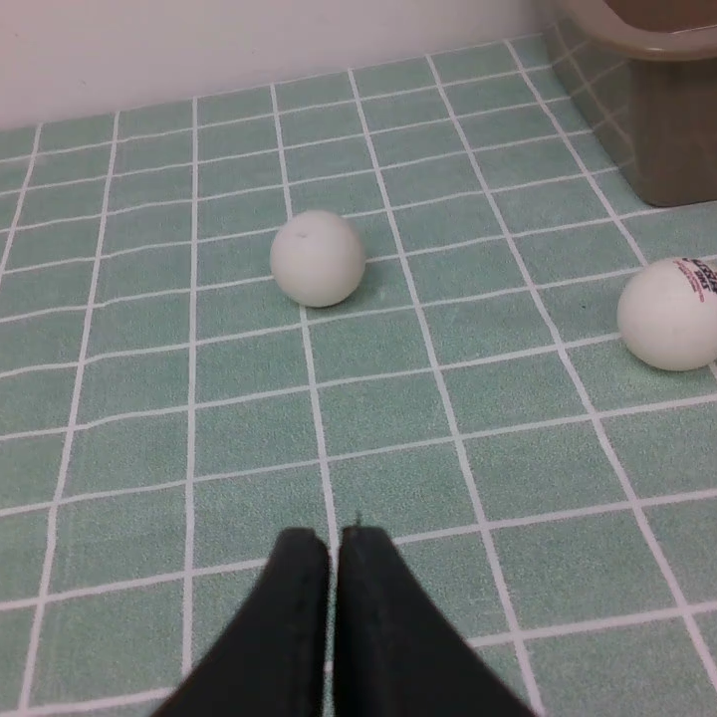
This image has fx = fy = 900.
the plain ball at (317, 258) width (real) (m)	0.040
farther one between the logo ball at (679, 313) and the plain ball at (317, 258)	plain ball
